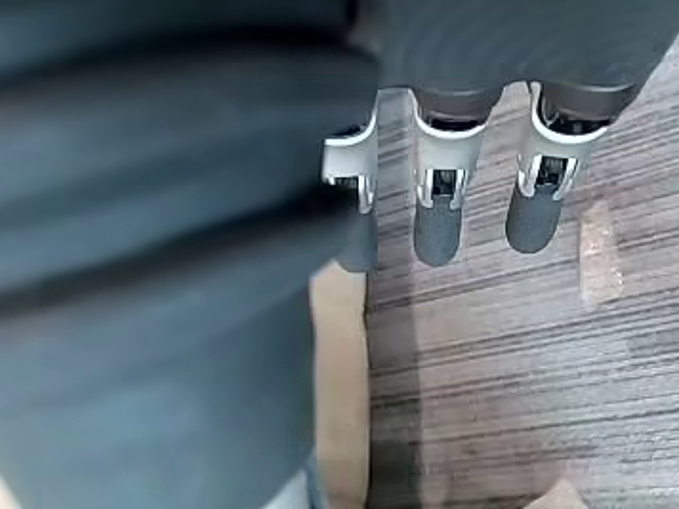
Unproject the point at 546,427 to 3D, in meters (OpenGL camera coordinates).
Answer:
(0.188, -0.158, -0.499)

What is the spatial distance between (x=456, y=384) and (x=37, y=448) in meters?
0.543

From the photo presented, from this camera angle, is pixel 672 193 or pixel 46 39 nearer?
pixel 46 39

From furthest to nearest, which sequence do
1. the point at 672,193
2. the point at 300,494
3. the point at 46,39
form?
the point at 672,193 → the point at 300,494 → the point at 46,39

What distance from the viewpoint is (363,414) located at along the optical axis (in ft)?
1.946

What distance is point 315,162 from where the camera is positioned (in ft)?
0.213

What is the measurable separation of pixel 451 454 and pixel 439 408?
0.158 ft

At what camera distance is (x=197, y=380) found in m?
0.061

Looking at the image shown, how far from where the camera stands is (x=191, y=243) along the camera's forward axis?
57mm

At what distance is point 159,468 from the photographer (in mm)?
63

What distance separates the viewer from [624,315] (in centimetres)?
50.2

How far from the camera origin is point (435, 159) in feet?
0.501

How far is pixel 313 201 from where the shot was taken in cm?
6.5

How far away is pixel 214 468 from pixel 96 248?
0.028 metres

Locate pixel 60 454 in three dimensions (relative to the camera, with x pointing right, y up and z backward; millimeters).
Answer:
(-29, -21, -62)

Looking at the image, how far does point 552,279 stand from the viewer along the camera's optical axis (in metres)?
0.562

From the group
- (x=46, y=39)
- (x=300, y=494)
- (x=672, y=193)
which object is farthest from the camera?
(x=672, y=193)

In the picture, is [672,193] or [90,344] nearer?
[90,344]

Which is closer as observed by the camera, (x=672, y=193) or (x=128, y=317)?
(x=128, y=317)

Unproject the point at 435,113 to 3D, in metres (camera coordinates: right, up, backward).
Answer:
(0.023, 0.033, -0.137)

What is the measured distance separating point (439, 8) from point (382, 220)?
2.174ft

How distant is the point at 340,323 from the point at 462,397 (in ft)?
0.505

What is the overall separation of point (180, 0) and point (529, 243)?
0.473 feet
